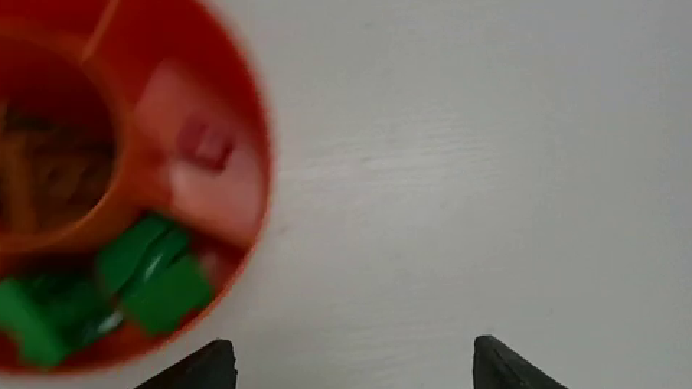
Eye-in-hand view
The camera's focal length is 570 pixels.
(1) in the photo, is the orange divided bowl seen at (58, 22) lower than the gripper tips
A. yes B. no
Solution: B.
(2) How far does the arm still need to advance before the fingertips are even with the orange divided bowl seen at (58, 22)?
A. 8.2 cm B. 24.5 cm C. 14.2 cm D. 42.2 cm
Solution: C.
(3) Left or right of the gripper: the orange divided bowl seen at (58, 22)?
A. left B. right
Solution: A.
